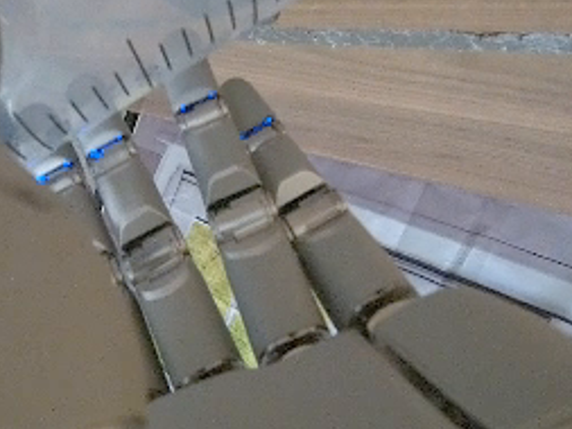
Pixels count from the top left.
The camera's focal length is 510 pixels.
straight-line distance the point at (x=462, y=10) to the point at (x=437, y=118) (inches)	5
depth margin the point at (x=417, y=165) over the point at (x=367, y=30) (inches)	8
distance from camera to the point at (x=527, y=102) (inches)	13
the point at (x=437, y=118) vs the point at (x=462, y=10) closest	point at (x=462, y=10)
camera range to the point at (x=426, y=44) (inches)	12
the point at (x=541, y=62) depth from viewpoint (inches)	11
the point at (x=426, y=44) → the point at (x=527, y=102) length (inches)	3
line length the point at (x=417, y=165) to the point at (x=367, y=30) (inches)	9
